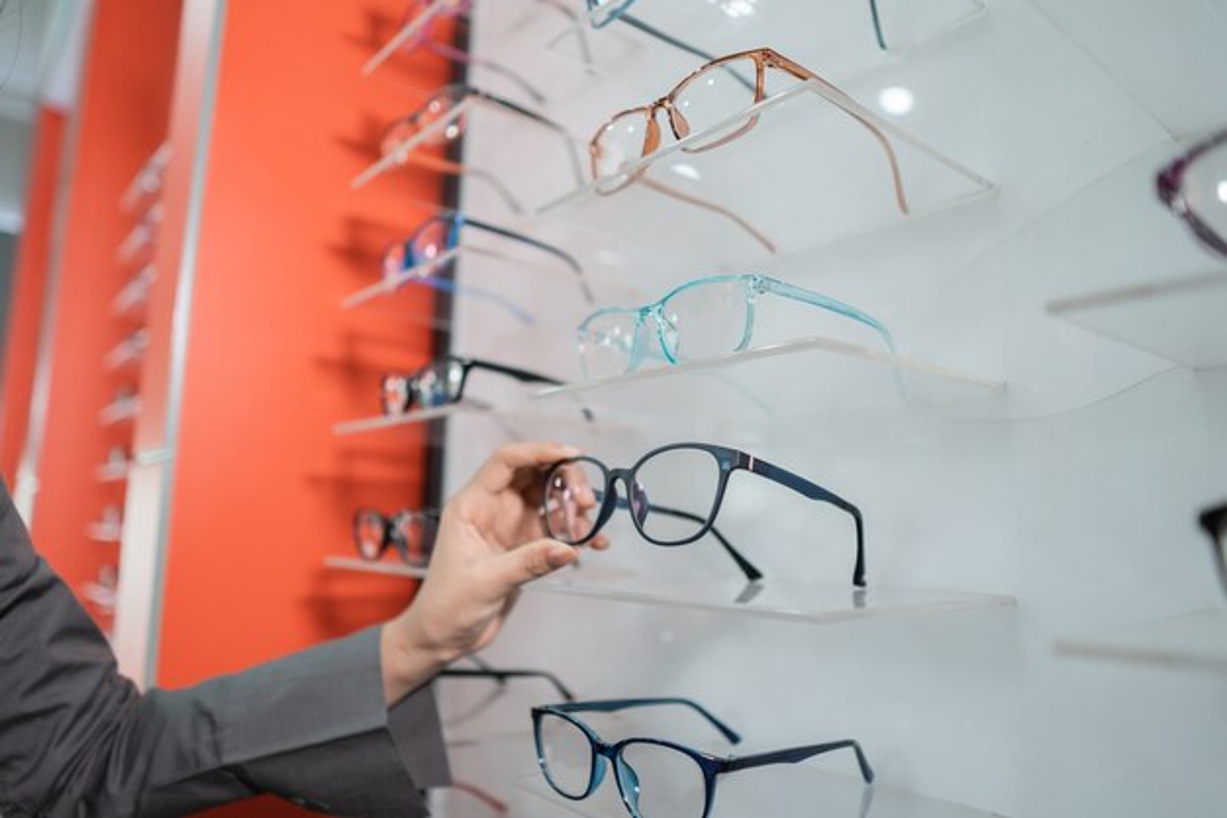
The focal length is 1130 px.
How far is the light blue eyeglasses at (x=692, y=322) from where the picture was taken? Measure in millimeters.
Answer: Around 504 mm
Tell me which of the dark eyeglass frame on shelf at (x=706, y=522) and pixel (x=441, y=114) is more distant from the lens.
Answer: Pixel (x=441, y=114)
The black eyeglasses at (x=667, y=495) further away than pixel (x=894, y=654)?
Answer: Yes
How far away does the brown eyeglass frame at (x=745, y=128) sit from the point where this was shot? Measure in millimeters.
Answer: Around 495 mm
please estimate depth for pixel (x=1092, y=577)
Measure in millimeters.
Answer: Around 448 mm
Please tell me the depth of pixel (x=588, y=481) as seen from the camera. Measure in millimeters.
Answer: Around 546 mm
